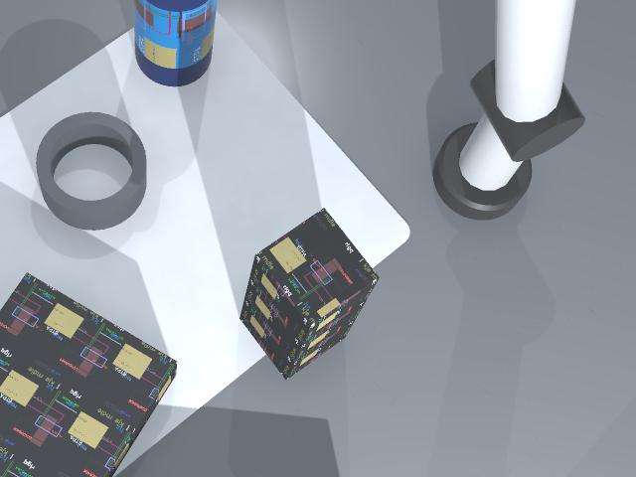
Distance from the box at (305, 292) to pixel (168, 267)?
About 234 mm.
Estimate, in the real 3D scene, the distance from pixel (136, 53) to pixel (369, 359).
About 373 mm.
Quick one: depth of the box at (305, 292)?
About 988 mm.
Can you tell me whether pixel (295, 337) or pixel (596, 49) is closer to the camera?
Pixel (295, 337).
Could you estimate how far pixel (369, 359) is from the camera?
About 1179 mm.
Estimate the distance between the camera and pixel (168, 267).
About 1182 mm.
How much farther from the camera is pixel (208, 104) than pixel (301, 346)?
About 202 mm.
